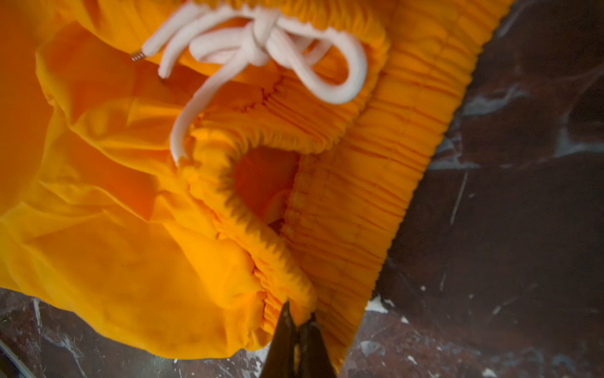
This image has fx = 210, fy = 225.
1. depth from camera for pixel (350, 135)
approximately 82 mm
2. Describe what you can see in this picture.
A dark gripper tip is at the elasticated edge of a bright orange-yellow garment with a tied white cord, lying on a dark, marble-like surface with pale veins and marks.
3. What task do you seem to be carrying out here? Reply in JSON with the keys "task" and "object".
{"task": "grasping or handling a garment by its waistband", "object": "orange-yellow garment with a white drawstring"}
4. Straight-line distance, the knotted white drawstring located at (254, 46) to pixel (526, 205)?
approximately 110 mm
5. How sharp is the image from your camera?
Somewhat soft and blurry
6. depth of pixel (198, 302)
approximately 127 mm
